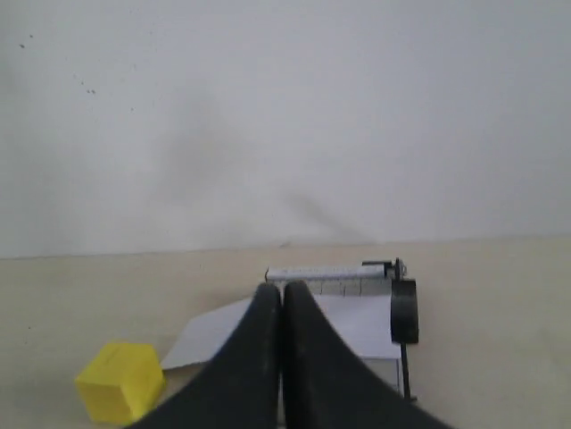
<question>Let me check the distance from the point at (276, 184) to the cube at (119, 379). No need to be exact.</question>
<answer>0.39 meters</answer>
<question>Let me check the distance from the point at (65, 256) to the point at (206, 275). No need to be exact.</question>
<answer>0.35 meters</answer>
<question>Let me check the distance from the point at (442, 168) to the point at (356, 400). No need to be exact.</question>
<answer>0.66 meters</answer>
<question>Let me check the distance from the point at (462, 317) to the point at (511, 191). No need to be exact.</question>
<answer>0.24 meters</answer>
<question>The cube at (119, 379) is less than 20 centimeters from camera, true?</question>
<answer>No</answer>
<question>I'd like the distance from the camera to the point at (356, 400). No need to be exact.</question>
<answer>0.07 meters</answer>
